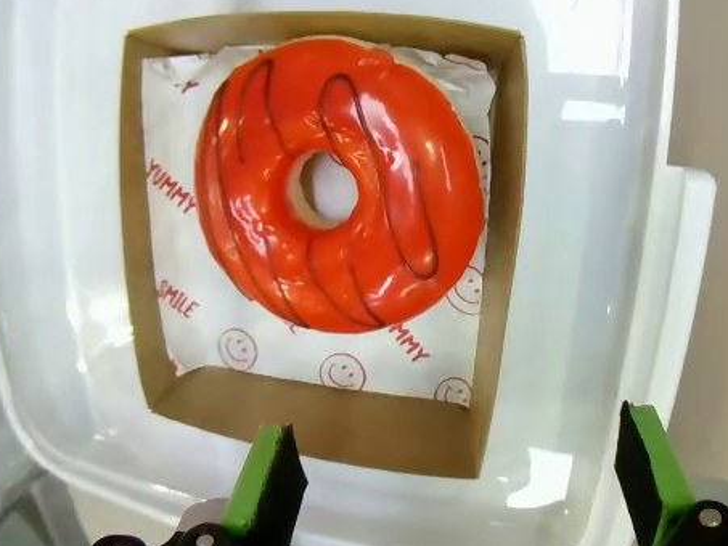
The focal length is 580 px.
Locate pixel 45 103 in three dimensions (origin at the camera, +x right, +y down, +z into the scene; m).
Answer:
(-0.147, -0.076, 0.233)

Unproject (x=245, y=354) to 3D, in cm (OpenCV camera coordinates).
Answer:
(-4.9, 3.3, 23.2)

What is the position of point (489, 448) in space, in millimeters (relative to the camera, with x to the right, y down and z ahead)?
(47, 68, 214)

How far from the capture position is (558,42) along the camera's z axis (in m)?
0.165

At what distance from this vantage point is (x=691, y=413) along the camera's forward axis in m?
0.194

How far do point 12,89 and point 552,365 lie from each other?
0.267 meters

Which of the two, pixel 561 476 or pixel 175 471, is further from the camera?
pixel 175 471

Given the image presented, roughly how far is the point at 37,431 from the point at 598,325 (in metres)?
0.280

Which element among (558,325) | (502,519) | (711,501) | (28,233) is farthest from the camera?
(28,233)

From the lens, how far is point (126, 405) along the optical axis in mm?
269

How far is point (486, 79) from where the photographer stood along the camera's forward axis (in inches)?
6.49

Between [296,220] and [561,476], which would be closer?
[296,220]

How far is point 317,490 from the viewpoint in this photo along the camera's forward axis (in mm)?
245

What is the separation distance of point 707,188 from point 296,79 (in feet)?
0.397

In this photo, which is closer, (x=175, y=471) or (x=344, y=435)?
(x=344, y=435)

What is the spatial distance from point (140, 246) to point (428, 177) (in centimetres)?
11.4

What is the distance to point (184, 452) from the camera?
26.5 cm

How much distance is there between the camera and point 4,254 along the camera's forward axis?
253 mm

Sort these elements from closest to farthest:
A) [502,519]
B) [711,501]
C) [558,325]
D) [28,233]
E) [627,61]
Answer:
[711,501] → [627,61] → [558,325] → [502,519] → [28,233]

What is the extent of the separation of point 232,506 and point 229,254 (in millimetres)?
90

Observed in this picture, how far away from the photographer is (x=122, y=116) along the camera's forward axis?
18.4 centimetres

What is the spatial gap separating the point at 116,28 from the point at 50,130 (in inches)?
2.37

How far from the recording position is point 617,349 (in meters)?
0.181
